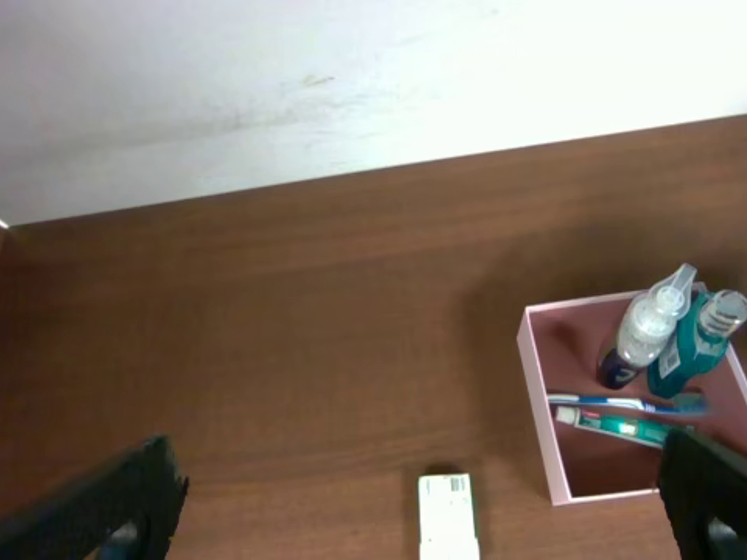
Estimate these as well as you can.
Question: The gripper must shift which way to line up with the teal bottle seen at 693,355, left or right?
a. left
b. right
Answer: b

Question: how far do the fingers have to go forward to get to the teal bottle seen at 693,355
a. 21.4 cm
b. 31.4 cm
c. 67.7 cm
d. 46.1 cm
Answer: b

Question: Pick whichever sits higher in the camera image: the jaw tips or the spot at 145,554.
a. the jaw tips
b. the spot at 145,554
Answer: a

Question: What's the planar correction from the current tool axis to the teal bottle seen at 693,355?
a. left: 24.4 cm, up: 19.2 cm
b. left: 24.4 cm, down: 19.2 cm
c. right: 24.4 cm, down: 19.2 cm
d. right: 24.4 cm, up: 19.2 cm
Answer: c

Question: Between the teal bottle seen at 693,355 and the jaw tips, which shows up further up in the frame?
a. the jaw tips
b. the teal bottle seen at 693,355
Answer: b

